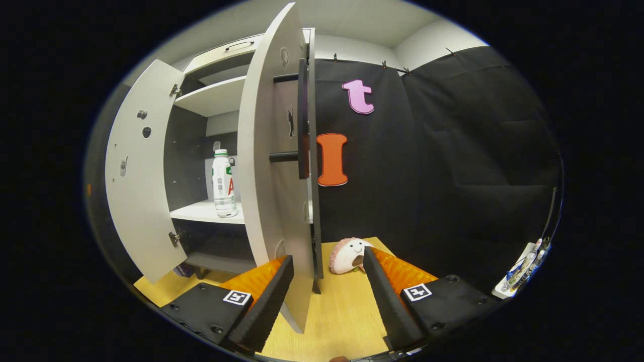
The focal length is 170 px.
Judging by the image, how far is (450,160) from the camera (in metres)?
0.681

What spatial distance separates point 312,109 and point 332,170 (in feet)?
1.778

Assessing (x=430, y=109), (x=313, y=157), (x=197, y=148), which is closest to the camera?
(x=313, y=157)

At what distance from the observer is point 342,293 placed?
44.4 cm

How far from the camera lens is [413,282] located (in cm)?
7.1

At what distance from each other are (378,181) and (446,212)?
1.527 feet

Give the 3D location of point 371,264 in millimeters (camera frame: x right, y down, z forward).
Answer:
(41, 75, 114)

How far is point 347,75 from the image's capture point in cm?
81.2

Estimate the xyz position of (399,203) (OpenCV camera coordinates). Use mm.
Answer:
(464, 131, 886)

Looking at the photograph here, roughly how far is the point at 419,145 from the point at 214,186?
108.3 cm

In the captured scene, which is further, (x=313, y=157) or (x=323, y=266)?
(x=323, y=266)

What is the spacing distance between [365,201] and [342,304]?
2.061 feet

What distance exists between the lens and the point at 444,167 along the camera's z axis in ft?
2.372

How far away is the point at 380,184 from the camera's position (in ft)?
2.889

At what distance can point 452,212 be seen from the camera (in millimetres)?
664

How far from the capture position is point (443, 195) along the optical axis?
0.727 metres

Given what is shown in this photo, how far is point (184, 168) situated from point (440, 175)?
1236mm

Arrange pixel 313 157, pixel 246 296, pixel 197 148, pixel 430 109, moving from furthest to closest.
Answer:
pixel 430 109, pixel 197 148, pixel 313 157, pixel 246 296

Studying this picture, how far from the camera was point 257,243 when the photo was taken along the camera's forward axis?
0.411ft

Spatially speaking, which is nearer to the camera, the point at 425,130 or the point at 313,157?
the point at 313,157

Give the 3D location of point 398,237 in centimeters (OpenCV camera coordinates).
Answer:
(48.5, 38.3, 89.8)

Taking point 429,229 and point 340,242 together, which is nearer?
point 340,242

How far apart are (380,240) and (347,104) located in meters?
0.956
